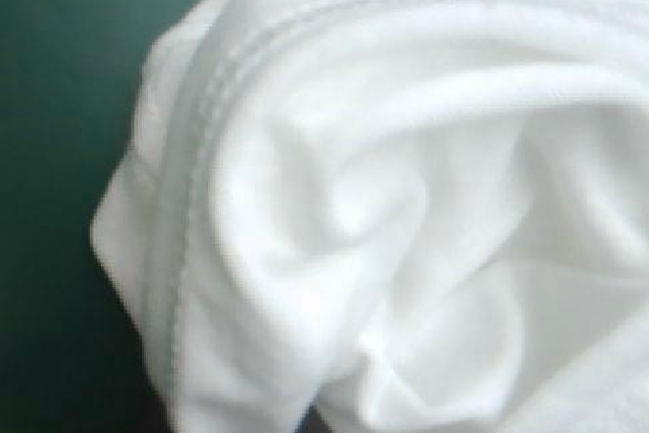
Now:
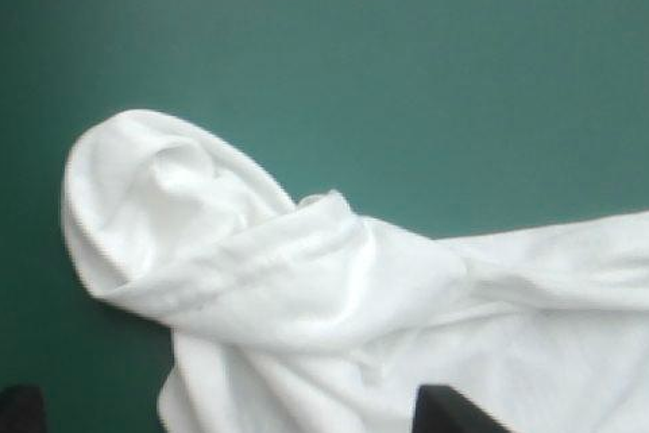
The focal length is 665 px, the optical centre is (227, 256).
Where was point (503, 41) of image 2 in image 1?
out of view
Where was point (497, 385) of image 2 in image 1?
out of view
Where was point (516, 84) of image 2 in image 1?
out of view
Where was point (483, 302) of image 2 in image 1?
out of view
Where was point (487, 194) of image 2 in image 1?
out of view
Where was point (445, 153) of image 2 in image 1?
out of view
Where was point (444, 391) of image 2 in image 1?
on the gripper
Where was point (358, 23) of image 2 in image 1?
out of view
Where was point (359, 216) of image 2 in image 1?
out of view
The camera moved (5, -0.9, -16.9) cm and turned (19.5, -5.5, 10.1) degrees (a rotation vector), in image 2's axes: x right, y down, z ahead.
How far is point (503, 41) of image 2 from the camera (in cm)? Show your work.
In image 1: out of view, so can't triangulate
Depth ~ 31.2 cm
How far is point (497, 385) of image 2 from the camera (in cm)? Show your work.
In image 1: out of view, so can't triangulate
Depth ~ 27.5 cm
